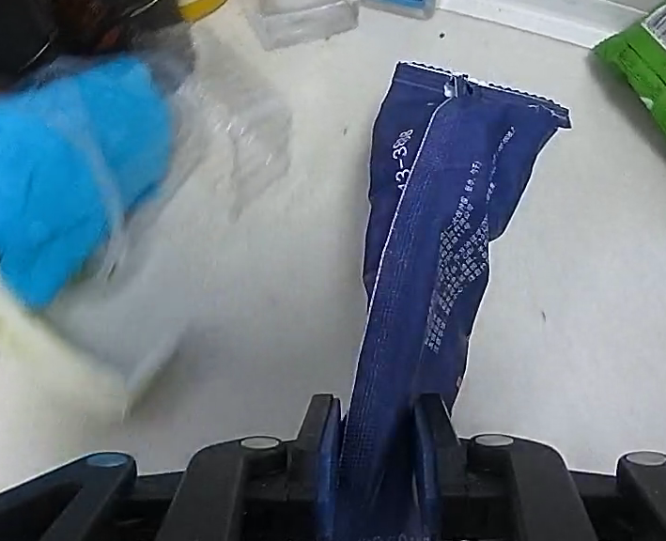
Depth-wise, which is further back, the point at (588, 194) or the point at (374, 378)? the point at (588, 194)
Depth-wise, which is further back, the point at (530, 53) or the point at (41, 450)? the point at (530, 53)
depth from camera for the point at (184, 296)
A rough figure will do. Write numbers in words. twenty-five centimetres
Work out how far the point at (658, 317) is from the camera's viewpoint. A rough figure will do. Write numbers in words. twenty-four centimetres
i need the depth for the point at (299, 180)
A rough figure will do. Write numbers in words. twenty-seven centimetres
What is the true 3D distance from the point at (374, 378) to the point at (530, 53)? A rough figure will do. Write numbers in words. twenty-two centimetres
